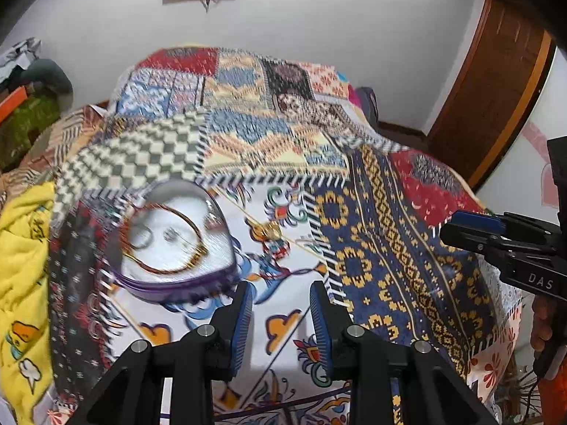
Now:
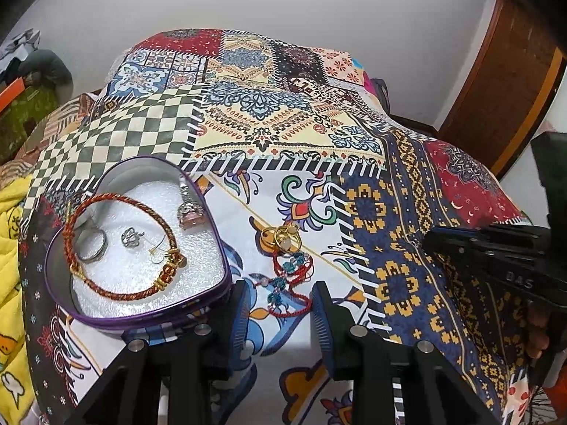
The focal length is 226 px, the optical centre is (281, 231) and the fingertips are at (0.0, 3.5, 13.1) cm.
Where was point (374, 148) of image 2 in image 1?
[340, 163]
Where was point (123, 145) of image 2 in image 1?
[147, 164]
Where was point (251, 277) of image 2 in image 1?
[246, 255]
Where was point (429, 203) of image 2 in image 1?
[389, 204]
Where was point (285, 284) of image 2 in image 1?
[271, 259]
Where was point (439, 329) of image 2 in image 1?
[387, 299]
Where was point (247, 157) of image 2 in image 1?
[242, 174]
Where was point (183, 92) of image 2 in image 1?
[189, 118]
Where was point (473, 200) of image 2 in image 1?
[431, 200]
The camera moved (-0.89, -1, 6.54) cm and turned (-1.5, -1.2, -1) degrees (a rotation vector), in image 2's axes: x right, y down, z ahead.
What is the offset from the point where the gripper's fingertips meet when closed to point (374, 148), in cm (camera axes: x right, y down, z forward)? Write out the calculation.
Same point in image 1: (340, 163)
Lens distortion: too large to triangulate
Depth ≈ 18.7 cm
Right of the camera ≈ 8.5 cm
Down from the camera ≈ -7.7 cm
Offset = (right, down, depth) - fingertips = (8.5, -7.7, 18.7) - (0.0, 3.5, 13.1) = (8.5, -11.2, 5.6) cm
Between the fingers? no
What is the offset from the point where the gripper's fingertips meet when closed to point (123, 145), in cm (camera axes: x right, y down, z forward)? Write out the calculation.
Same point in image 1: (147, 164)
Lens distortion: too large to triangulate
Depth ≈ 14.7 cm
Right of the camera ≈ -13.5 cm
Down from the camera ≈ -7.3 cm
Offset = (right, down, depth) - fingertips = (-13.5, -7.3, 14.7) - (0.0, 3.5, 13.1) = (-13.5, -10.8, 1.6) cm
Between the fingers? no
